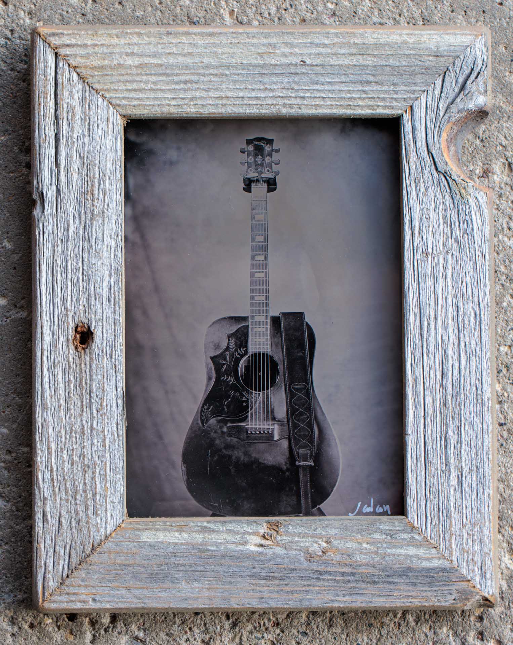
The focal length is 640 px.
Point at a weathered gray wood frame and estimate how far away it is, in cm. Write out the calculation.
Pixel: (95, 297)
Opposite edges: (244, 30), (272, 604)
Apparent size = √((272 − 244)² + (604 − 30)²) = 575 px
Physical size ≈ 24.8 cm
Depth = focal length × physical size ÷ apparent size = 640 × 24.8 ÷ 575 = 27.6 cm
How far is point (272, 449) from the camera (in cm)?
28.0
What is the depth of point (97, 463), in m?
0.275
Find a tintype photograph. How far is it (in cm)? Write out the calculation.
Pixel: (263, 318)
Opposite edges: (263, 122), (266, 512)
Apparent size = √((266 − 263)² + (512 − 122)²) = 390 px
Physical size ≈ 17.1 cm
Depth = focal length × physical size ÷ apparent size = 640 × 17.1 ÷ 390 = 28.1 cm
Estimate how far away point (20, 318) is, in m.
0.289
